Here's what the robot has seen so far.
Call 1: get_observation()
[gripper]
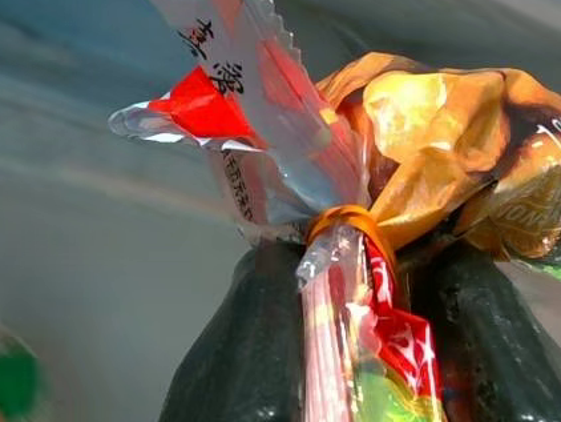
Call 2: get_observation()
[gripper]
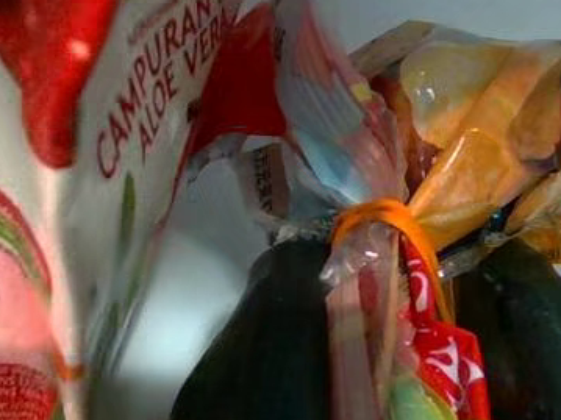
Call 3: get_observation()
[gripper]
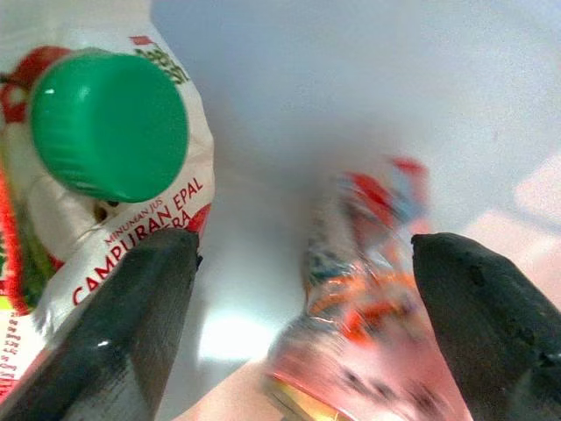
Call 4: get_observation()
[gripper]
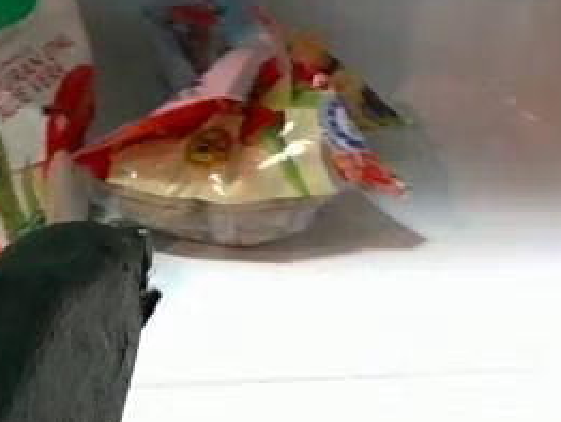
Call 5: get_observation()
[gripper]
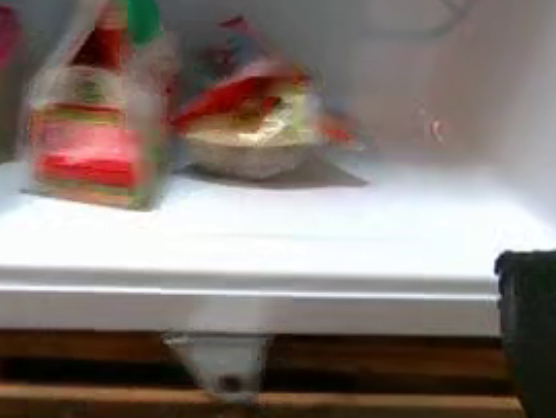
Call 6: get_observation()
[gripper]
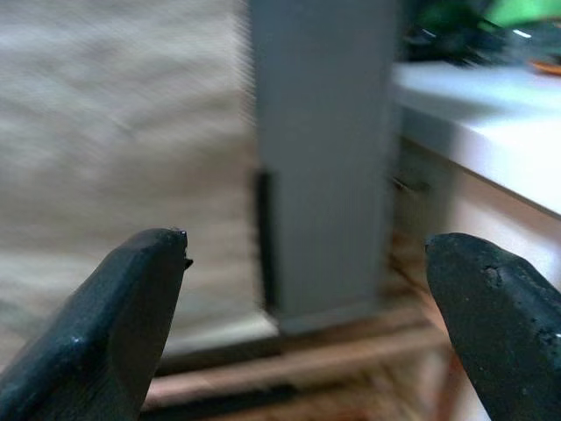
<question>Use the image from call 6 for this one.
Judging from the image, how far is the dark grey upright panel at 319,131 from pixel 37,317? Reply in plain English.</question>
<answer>About 22.4 cm apart.</answer>
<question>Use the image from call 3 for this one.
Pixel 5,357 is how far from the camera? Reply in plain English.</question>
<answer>Roughly 7.3 cm.</answer>
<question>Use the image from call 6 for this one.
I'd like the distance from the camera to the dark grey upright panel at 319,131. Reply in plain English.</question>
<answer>I'd say 21.2 cm.</answer>
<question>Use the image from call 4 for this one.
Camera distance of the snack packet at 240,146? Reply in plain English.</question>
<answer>Estimated at 26.6 cm.</answer>
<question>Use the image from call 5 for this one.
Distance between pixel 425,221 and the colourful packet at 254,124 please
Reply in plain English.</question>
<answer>Close to 10.3 cm.</answer>
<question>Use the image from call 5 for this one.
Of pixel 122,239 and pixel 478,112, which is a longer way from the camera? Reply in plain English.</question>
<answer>Pixel 478,112, by depth.</answer>
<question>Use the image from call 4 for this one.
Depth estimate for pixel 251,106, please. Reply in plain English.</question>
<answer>Close to 27.3 cm.</answer>
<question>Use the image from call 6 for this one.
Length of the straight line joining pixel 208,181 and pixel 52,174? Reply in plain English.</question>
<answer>I'd say 8.6 cm.</answer>
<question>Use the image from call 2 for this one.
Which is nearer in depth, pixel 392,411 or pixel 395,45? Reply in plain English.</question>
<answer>I'd say pixel 392,411.</answer>
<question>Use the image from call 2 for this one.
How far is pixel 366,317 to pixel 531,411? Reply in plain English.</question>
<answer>roughly 1.9 cm</answer>
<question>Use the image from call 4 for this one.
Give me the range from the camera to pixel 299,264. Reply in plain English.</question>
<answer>27.7 cm or so.</answer>
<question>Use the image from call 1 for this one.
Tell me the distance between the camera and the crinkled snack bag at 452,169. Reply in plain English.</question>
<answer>7.6 cm, roughly.</answer>
